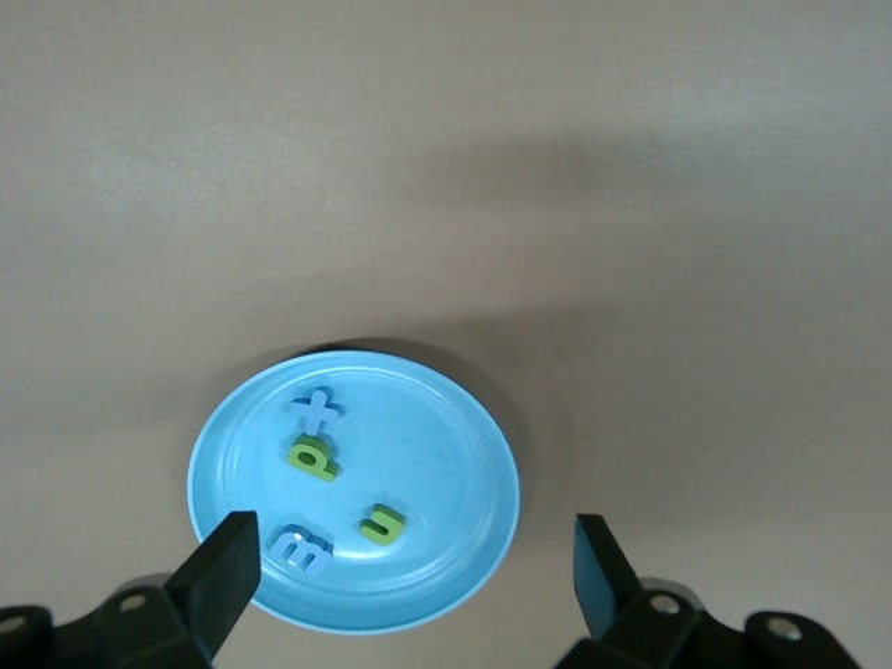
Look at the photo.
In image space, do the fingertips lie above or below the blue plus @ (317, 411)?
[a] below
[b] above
[a] below
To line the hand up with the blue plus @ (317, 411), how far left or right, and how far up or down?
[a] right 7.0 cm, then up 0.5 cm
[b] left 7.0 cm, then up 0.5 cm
[b] left 7.0 cm, then up 0.5 cm
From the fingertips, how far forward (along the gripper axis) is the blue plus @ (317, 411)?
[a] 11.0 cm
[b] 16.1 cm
[b] 16.1 cm
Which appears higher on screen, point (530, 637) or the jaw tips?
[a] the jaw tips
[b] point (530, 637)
[a] the jaw tips
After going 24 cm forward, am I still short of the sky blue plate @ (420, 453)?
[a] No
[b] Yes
[a] No
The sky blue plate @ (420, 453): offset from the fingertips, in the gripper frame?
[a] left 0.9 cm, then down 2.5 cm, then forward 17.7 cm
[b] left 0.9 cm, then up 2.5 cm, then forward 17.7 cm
[a] left 0.9 cm, then down 2.5 cm, then forward 17.7 cm
